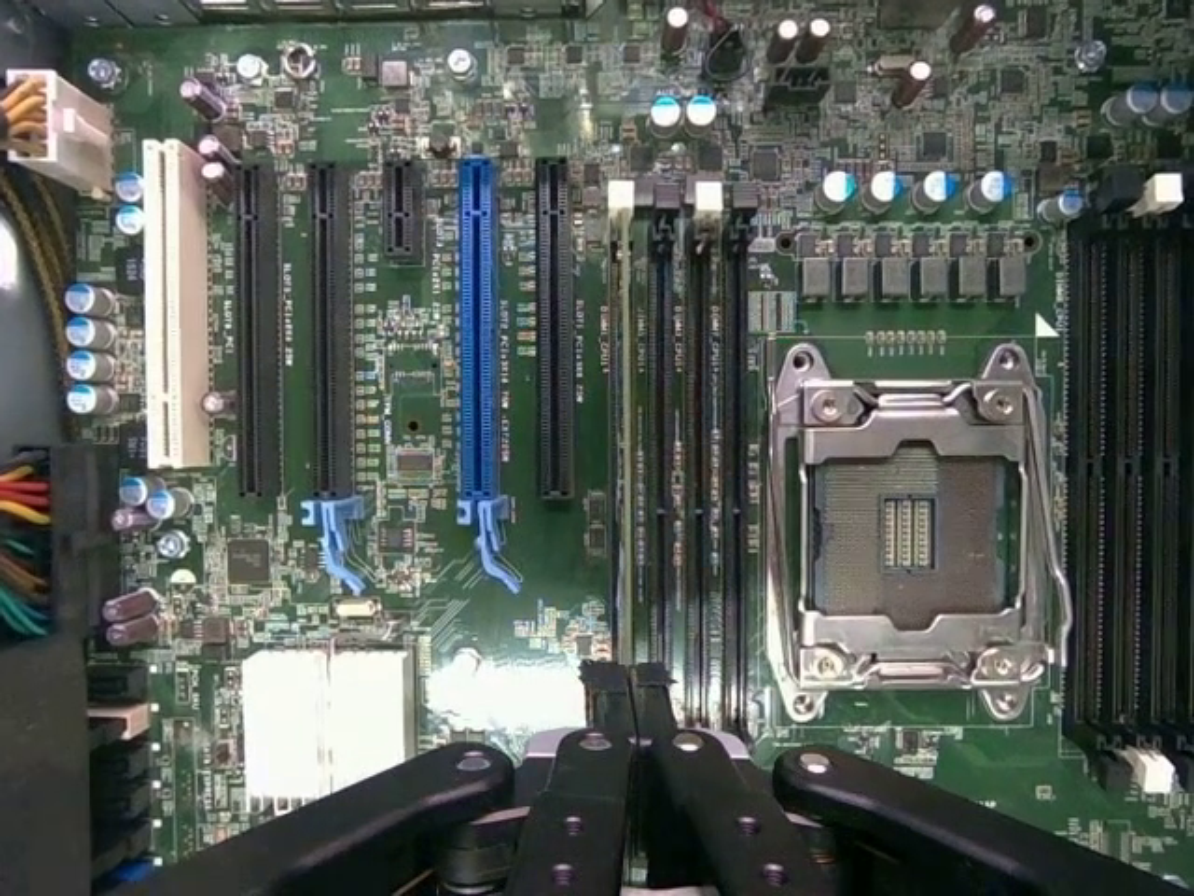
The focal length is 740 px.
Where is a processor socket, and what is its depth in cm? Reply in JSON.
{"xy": [915, 564], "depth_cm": 20.0}
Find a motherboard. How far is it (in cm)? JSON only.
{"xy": [631, 331], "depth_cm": 20.2}
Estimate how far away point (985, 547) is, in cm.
19.9
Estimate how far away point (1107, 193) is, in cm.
18.5
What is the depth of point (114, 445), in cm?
20.4
